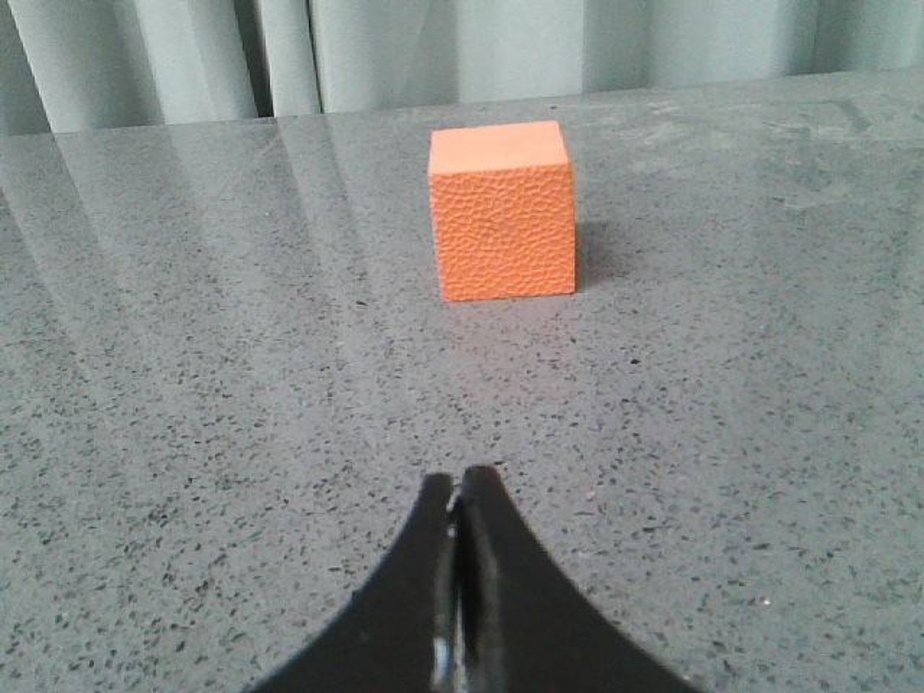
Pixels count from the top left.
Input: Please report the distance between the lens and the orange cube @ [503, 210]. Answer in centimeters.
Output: approximately 29.3 centimeters
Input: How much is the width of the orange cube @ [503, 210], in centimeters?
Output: approximately 5.8 centimeters
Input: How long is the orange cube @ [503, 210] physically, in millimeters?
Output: approximately 83 millimeters
